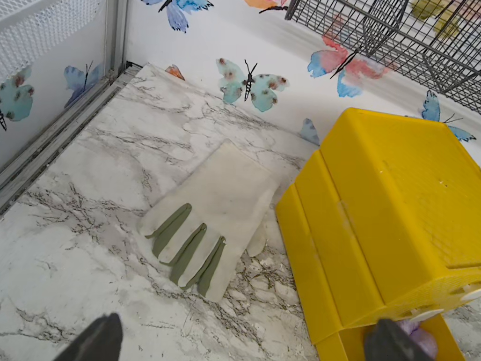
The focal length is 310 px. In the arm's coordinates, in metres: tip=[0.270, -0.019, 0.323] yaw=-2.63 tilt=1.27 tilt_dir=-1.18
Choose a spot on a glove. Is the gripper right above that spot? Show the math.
Glove: at (203, 221)
Spot straight below the gripper: below the picture
Gap right in the picture: about 0.058 m
Gap up in the picture: about 0.231 m
Picture right, in the arm's axes = (cos(yaw), sin(yaw)) = (cos(-2.63), sin(-2.63)) = (-0.872, -0.490)
Picture up, in the arm's axes = (-sin(yaw), cos(yaw)) = (0.490, -0.872)
Move = gap right * picture right + gap up * picture up = 0.058 * (-0.872, -0.490) + 0.231 * (0.490, -0.872) = (0.063, -0.230) m
New position = tip + move = (0.270, -0.019) + (0.063, -0.230) = (0.333, -0.249) m
Distance to move = sqrt(0.063^2 + (-0.230)^2) = 0.238 m
Lined up (within 0.02 m)? 0.238 >= 0.02, so no
